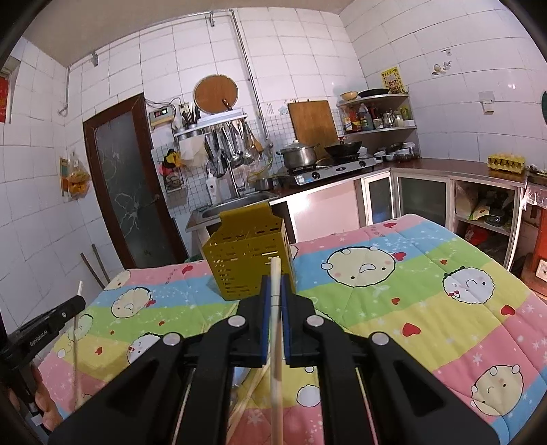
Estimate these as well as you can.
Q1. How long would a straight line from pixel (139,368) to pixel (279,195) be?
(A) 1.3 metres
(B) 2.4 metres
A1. A

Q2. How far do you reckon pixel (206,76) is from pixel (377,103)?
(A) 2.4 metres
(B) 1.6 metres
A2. B

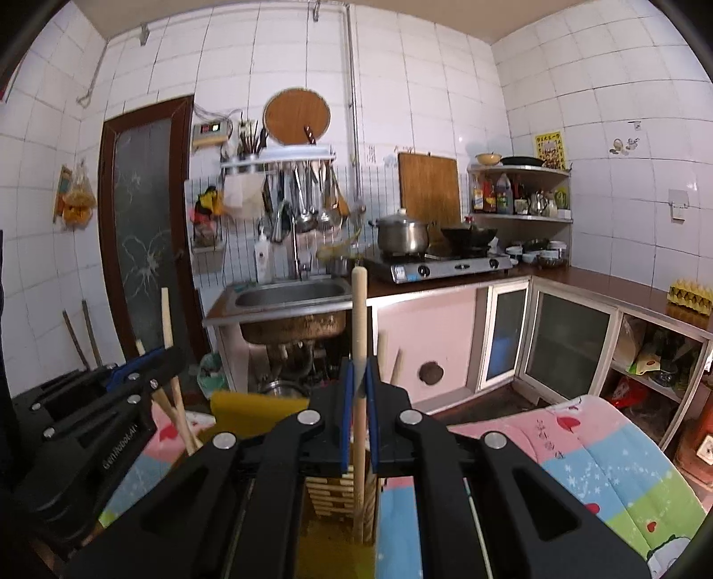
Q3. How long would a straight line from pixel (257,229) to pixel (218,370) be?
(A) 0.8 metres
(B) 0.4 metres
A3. A

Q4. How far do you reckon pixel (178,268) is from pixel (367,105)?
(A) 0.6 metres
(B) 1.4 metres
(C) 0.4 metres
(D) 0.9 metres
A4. B

